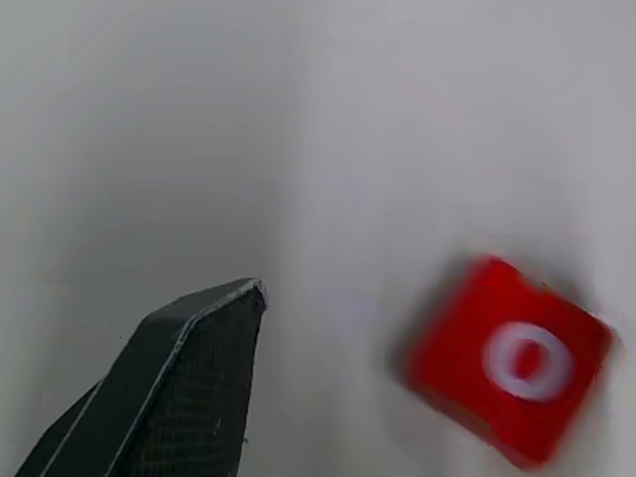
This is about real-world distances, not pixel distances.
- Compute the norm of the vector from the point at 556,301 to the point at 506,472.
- Looks like 3.6 cm.
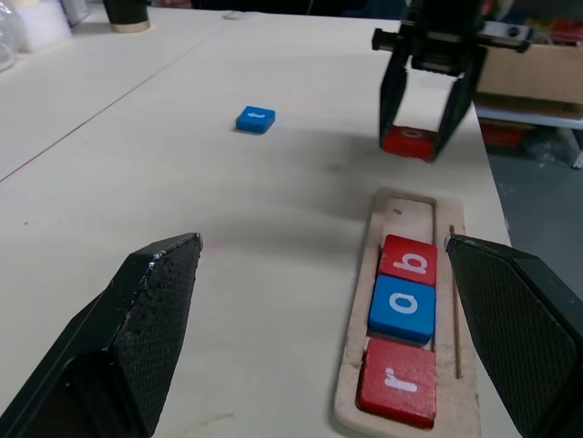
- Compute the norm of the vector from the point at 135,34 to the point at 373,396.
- Looks like 72.5 cm.
